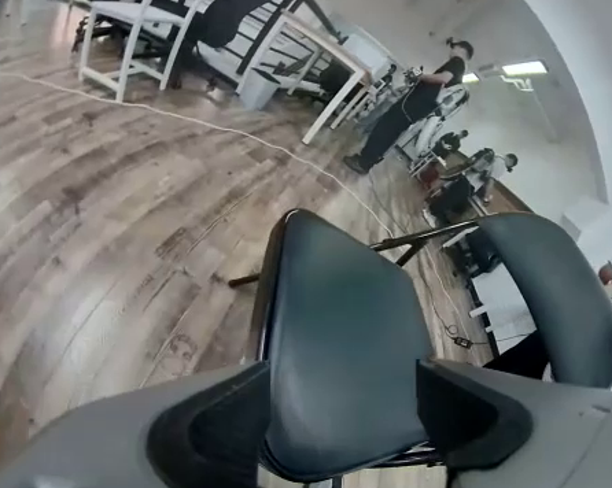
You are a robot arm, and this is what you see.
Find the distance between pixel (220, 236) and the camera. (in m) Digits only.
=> 0.74
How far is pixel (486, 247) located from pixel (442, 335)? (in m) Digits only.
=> 1.69
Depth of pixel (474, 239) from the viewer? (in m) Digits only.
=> 2.13
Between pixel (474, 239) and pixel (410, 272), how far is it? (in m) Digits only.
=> 1.52
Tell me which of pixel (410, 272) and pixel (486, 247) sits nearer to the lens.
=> pixel (410, 272)
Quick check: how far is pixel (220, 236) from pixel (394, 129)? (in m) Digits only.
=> 1.88
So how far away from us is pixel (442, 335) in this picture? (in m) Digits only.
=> 1.21
